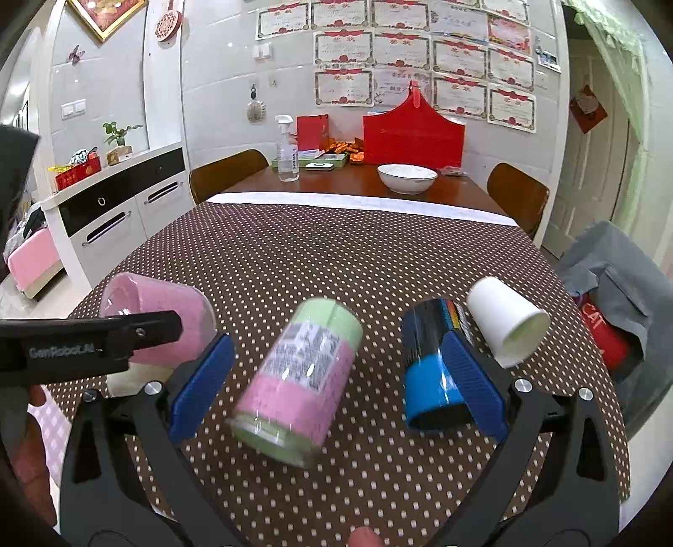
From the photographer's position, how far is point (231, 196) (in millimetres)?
682

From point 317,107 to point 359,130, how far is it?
22.6 centimetres

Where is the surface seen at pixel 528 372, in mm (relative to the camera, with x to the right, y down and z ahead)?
(209, 121, 208)

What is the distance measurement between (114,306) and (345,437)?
0.203 metres

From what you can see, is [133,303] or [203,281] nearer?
[133,303]

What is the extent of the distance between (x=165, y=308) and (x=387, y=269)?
0.302 meters

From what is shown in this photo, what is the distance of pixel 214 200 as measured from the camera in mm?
669

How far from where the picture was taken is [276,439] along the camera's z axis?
12.5 centimetres

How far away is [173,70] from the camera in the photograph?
991 millimetres

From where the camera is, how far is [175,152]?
1.214 m

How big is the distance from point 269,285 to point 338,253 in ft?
0.410

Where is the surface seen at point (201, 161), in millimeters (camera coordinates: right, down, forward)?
(-802, -590, 1318)

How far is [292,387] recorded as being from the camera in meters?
0.155

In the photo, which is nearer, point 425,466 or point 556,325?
point 425,466

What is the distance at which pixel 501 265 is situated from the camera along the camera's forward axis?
1.241 ft

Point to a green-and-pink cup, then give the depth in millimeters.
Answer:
[303,383], 159 millimeters

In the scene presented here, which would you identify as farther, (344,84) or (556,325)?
(344,84)

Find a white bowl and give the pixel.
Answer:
[406, 178]

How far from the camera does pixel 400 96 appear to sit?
3.231 feet
